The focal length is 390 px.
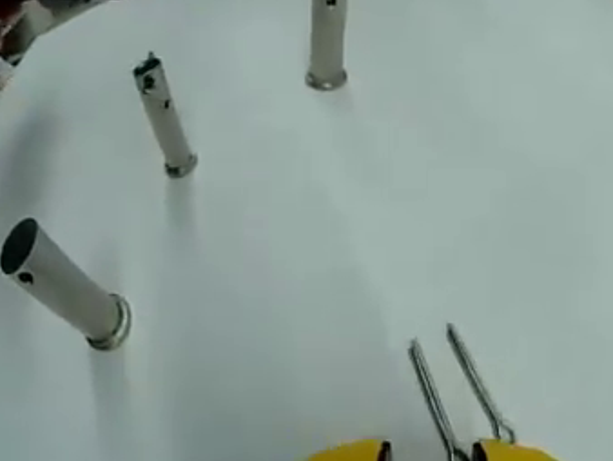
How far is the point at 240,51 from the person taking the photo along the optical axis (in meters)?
0.265

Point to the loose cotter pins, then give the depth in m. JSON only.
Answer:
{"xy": [481, 385], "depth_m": 0.121}

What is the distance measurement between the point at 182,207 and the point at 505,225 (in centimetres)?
15.4

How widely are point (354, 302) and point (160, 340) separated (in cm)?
8.1

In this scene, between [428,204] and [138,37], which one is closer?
[428,204]

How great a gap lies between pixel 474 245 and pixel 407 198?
3.8cm

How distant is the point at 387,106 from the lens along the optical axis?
21.4cm

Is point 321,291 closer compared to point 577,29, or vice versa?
point 321,291

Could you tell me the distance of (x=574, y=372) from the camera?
0.118 metres

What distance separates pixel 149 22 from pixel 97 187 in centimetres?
22.9

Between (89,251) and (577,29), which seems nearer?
(89,251)

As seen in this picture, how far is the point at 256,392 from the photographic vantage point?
131 millimetres

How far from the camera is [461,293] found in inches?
5.68

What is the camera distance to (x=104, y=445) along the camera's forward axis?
122 millimetres

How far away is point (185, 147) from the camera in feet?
0.611

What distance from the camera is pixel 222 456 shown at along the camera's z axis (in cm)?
11.8

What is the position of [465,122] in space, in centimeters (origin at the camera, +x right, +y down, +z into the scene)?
(8.8, -6.5, 20.3)

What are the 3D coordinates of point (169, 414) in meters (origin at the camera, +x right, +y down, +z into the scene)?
(-0.056, 0.066, 0.129)
